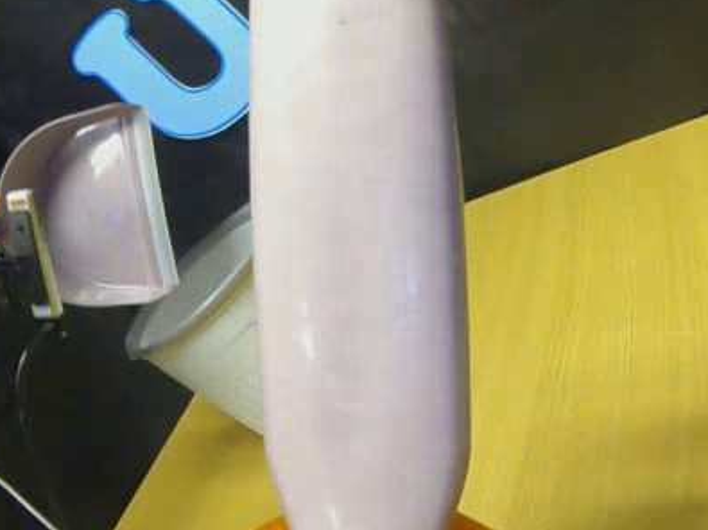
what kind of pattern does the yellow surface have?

faint wood grain lines

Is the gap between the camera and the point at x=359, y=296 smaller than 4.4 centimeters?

No

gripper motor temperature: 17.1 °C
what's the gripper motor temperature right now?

the gripper motor is at 17.1 °c.

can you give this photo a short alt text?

pale smooth object in front of a tilted bin

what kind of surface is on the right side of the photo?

a yellowish wooden surface

